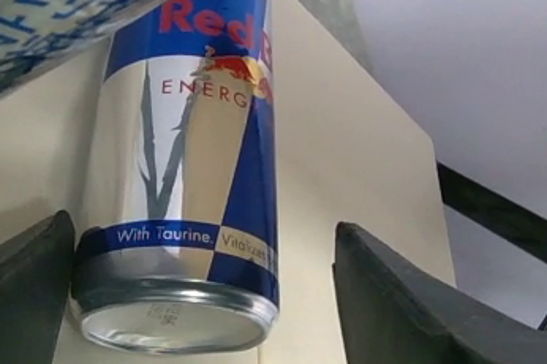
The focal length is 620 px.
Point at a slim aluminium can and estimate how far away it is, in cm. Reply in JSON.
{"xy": [176, 254], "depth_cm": 13.1}
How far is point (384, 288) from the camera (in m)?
0.103
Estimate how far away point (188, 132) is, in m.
0.148
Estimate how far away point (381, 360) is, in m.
0.105
